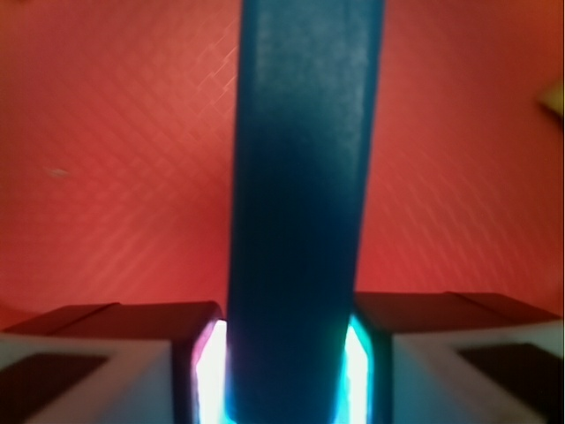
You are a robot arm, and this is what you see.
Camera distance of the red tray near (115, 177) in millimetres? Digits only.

130

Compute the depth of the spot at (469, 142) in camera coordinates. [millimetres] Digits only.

132

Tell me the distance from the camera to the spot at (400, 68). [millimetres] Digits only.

121

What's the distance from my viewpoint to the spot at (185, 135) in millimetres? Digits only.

127

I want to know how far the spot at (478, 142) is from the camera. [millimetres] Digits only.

132

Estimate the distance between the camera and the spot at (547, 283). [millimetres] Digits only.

155

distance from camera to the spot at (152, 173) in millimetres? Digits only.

130

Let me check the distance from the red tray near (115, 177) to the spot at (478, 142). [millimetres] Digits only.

170

